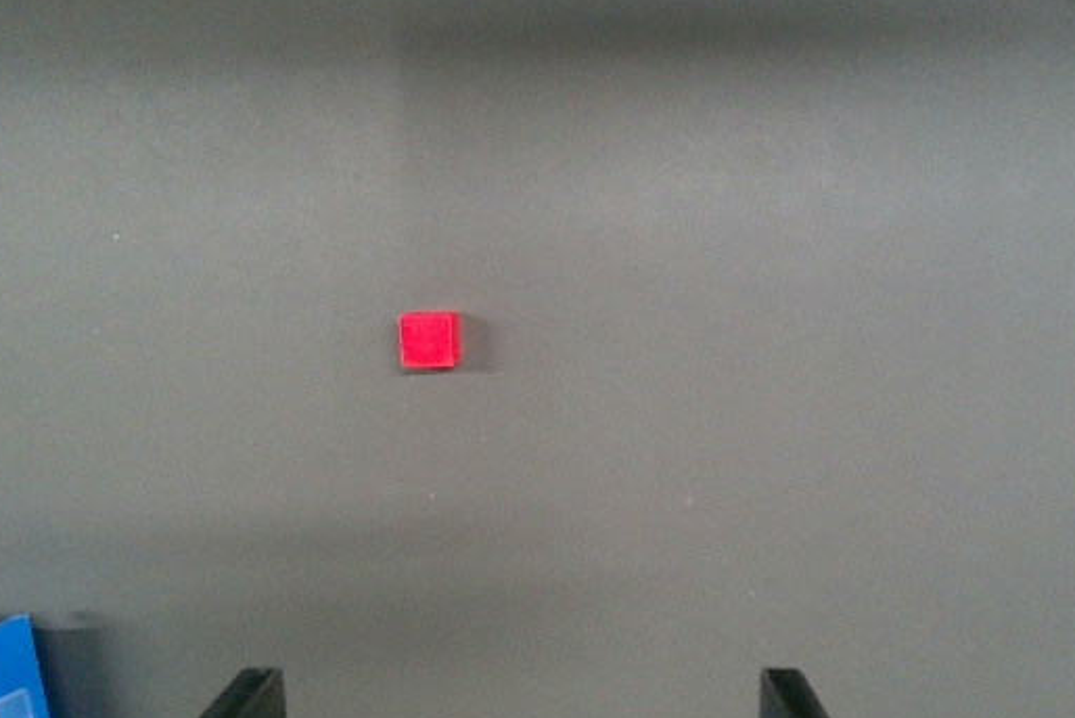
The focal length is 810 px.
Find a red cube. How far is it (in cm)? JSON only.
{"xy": [431, 340], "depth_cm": 57.7}
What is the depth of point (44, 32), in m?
0.565
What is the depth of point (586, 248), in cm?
57.8
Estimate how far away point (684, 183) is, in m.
0.569
